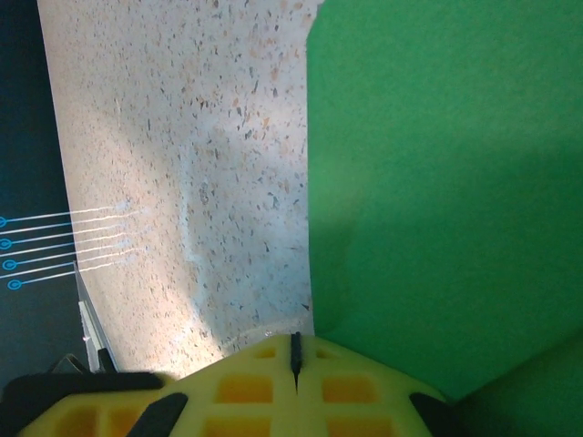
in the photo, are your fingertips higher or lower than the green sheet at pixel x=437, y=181 Lower.
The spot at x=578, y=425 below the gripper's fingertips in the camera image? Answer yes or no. Yes.
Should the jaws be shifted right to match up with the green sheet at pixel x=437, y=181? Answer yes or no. Yes.
